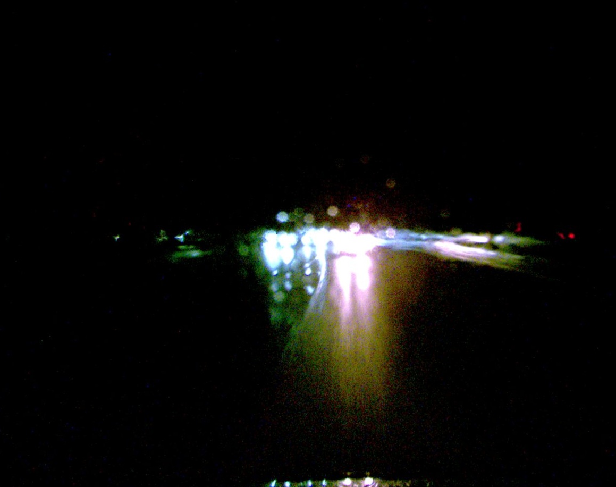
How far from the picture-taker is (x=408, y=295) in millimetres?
11482

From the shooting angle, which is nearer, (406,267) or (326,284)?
(326,284)

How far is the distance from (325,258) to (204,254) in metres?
11.3

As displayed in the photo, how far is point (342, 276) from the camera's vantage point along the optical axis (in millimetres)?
16656

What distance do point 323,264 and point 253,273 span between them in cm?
395

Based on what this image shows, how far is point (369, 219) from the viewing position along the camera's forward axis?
62104 mm

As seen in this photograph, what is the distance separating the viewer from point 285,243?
4864 centimetres

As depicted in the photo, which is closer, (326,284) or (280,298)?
(280,298)

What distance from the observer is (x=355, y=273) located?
17.7m

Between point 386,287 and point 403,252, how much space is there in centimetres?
1509

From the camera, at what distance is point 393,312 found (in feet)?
30.9

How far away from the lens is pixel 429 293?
11.5m

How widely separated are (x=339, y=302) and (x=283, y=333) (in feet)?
10.2

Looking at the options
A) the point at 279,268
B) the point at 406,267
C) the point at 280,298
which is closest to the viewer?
the point at 280,298

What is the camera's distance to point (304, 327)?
856 cm

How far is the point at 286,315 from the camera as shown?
33.1 feet

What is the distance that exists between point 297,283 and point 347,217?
5248 centimetres

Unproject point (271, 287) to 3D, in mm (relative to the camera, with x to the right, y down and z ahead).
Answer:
(-1115, 1342, 15164)

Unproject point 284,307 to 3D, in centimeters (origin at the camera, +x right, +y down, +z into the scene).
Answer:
(-52, 142, 1102)

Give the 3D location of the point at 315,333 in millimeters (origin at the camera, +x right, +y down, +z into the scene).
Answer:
(128, 1468, 7944)

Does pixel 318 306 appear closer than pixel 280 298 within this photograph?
Yes

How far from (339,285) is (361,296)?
9.26ft

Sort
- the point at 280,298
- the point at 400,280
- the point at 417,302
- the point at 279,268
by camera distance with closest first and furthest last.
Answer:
the point at 417,302
the point at 280,298
the point at 400,280
the point at 279,268
